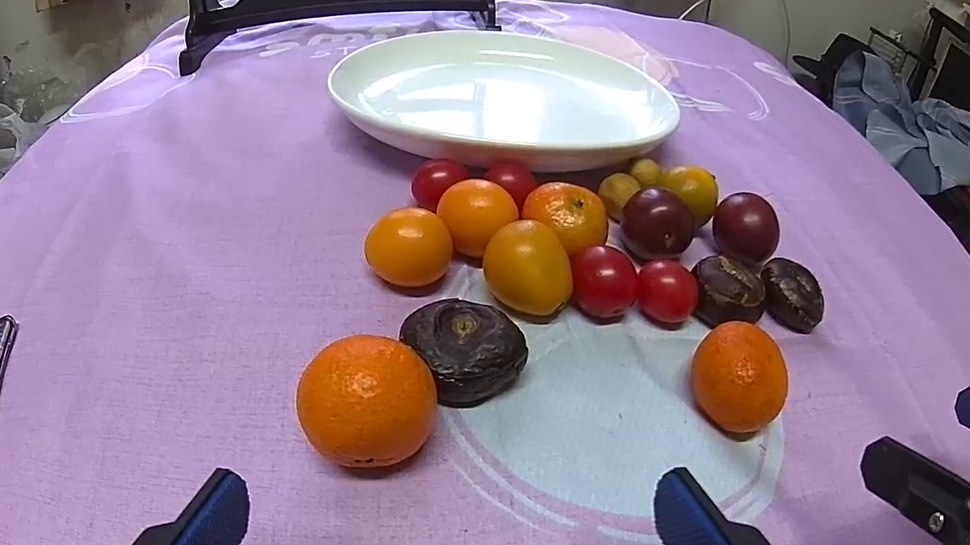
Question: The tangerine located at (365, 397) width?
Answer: 4.4 centimeters

